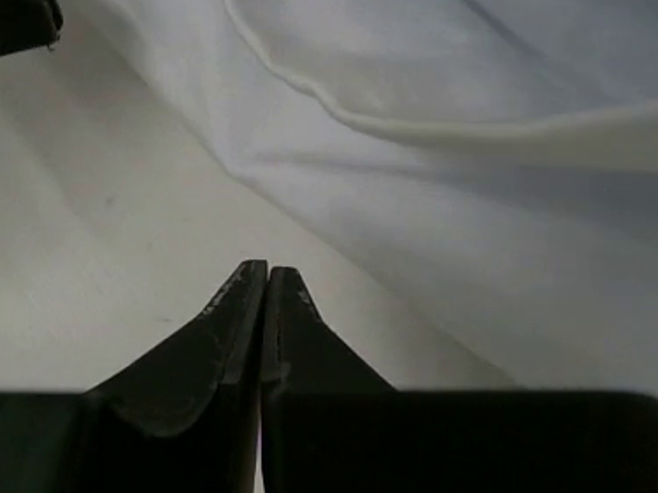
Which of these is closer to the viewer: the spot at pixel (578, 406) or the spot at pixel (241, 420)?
Between the spot at pixel (241, 420) and the spot at pixel (578, 406), the nearer to the camera turns out to be the spot at pixel (578, 406).

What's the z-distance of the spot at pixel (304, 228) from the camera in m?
The camera sees the spot at pixel (304, 228) at a depth of 0.234 m.

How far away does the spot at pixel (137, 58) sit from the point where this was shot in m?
The range from the camera to the spot at pixel (137, 58) is 0.260 m.

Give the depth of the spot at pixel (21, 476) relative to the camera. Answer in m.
From where the picture was taken, the spot at pixel (21, 476) is about 0.033 m away.

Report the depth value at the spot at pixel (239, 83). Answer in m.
The depth of the spot at pixel (239, 83) is 0.237 m.

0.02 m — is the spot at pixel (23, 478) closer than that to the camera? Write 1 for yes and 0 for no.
0

